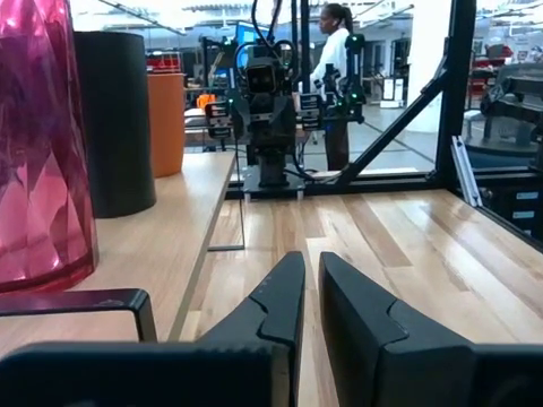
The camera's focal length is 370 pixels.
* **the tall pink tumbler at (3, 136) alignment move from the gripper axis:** left: 12.8 cm, up: 3.1 cm
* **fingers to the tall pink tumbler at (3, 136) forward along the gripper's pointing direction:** 5.6 cm
